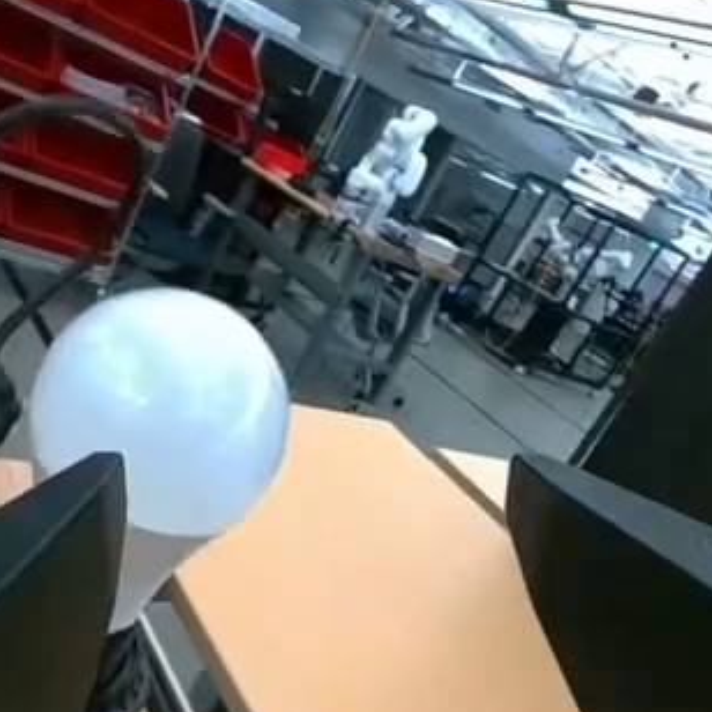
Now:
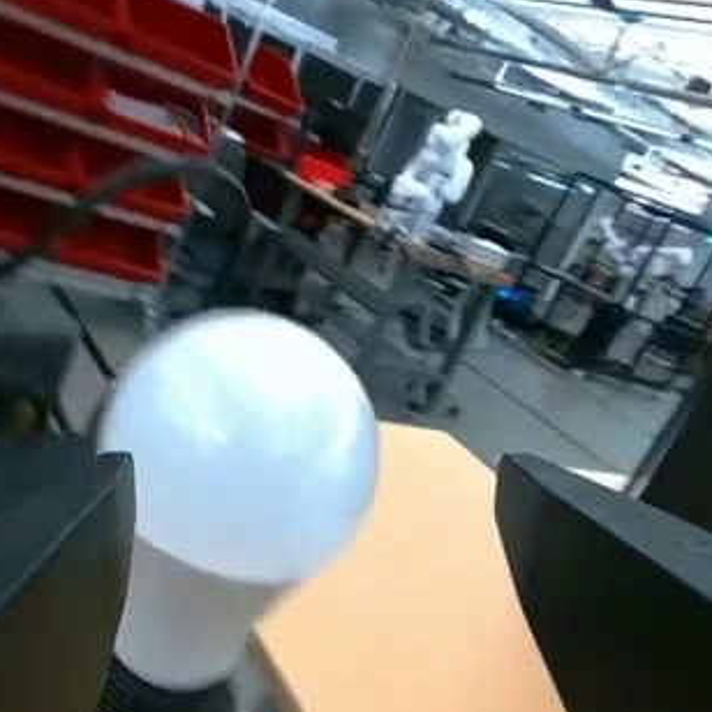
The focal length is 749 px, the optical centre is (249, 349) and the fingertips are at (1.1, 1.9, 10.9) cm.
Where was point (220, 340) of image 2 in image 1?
[148, 312]
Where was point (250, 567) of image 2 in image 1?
[176, 525]
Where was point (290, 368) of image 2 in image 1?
[210, 342]
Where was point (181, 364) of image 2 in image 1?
[111, 332]
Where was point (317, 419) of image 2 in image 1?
[233, 390]
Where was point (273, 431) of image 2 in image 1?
[192, 398]
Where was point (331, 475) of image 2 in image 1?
[243, 442]
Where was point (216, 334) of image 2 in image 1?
[144, 305]
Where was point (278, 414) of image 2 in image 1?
[197, 384]
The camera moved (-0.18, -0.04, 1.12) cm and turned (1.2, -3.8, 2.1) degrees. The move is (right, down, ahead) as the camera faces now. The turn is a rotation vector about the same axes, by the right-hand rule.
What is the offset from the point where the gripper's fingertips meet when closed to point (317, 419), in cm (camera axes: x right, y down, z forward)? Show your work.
Match in image 1: (233, 390)
Lens distortion: too large to triangulate
Depth ≈ 15.0 cm
Right of the camera = (x - centre x) · depth / focal length = (317 - 249) · 15.0 / 749 = 1.4 cm
Down from the camera = (y - centre y) · depth / focal length = (419 - 349) · 15.0 / 749 = 1.4 cm
Offset = (right, down, depth) - fingertips = (1.4, 1.4, 15.0) - (1.1, 1.9, 10.9) = (0.3, -0.5, 4.1) cm
Is that point where the fingertips would close? no
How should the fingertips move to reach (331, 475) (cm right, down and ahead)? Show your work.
Match in image 1: (243, 442)
Lens distortion: too large to triangulate
Depth ≈ 15.1 cm
Right of the camera = (x - centre x) · depth / focal length = (331 - 249) · 15.1 / 749 = 1.7 cm
Down from the camera = (y - centre y) · depth / focal length = (475 - 349) · 15.1 / 749 = 2.5 cm
Offset = (right, down, depth) - fingertips = (1.7, 2.5, 15.1) - (1.1, 1.9, 10.9) = (0.6, 0.6, 4.2) cm
Is that point where the fingertips would close? no
